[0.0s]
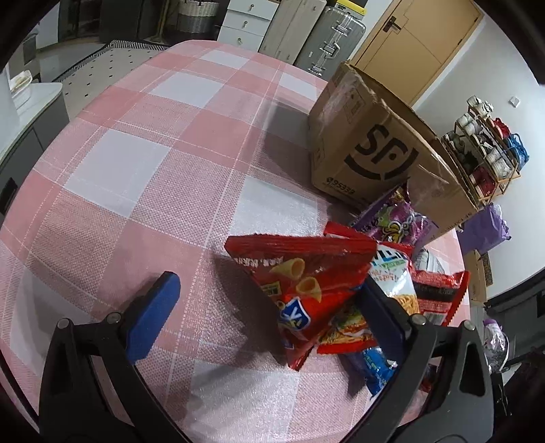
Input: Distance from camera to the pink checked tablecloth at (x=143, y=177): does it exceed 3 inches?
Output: Yes.
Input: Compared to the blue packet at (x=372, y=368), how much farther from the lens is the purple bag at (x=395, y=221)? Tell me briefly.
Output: Approximately 2.0 inches.
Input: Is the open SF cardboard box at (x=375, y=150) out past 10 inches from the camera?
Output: No.
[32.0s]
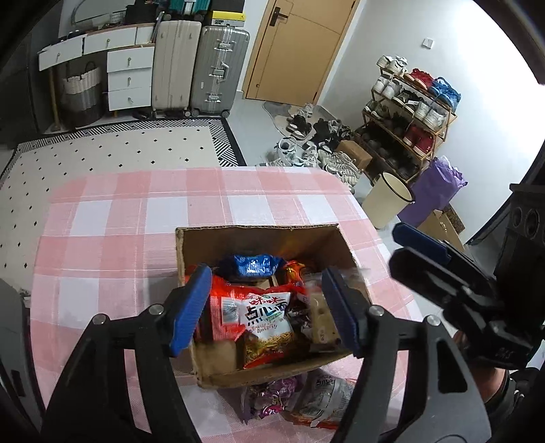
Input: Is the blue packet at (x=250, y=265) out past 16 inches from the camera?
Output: No.
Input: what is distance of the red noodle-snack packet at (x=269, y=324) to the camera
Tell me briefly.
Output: 9.7 inches or so.
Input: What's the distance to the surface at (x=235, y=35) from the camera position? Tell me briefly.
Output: It's roughly 51.0 inches from the lens.
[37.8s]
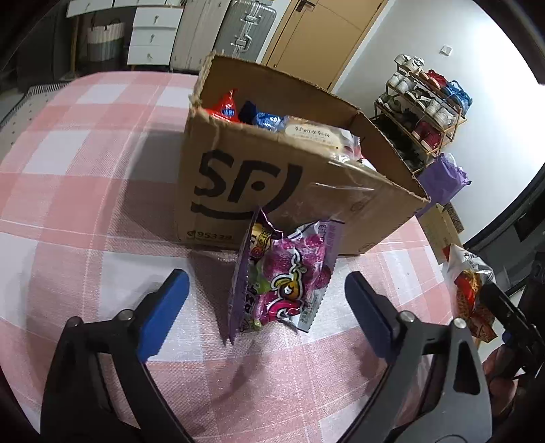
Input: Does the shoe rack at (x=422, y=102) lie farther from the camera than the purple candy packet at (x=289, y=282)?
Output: Yes.
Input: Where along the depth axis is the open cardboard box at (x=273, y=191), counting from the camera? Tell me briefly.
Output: Maybe 5.1 inches.
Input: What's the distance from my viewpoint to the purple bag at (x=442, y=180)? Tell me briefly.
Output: 45.2 inches.
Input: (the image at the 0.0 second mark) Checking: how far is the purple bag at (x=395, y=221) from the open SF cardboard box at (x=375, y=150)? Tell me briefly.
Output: Around 2.9 inches, point to point.
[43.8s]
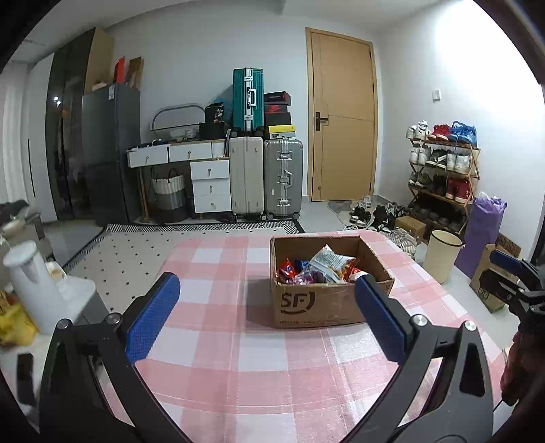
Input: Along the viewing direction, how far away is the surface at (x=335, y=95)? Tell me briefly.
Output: Approximately 104.2 inches.
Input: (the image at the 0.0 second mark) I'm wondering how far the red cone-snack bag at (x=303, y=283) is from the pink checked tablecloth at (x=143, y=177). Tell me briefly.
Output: I'd say 6.5 inches.
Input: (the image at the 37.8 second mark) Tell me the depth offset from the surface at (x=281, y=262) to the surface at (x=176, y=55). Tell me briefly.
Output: My estimate is 50.5 inches.
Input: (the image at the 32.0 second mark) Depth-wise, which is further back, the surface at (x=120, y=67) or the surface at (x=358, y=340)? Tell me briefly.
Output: The more distant is the surface at (x=120, y=67).
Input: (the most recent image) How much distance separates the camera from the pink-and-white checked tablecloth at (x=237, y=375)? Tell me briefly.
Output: 10.7 inches.
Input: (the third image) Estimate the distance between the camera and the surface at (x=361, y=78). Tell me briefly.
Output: 87.2 inches, roughly.
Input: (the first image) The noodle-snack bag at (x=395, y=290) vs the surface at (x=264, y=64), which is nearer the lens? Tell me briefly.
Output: Pretty sure it's the noodle-snack bag at (x=395, y=290).
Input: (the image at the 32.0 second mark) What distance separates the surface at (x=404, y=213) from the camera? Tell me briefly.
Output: It's roughly 58.4 inches from the lens.
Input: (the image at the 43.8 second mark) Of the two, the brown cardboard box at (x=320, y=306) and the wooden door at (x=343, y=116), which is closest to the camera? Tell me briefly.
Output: The brown cardboard box, I think.
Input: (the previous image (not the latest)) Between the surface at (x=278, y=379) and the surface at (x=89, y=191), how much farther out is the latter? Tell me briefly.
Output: Approximately 1.0 inches.
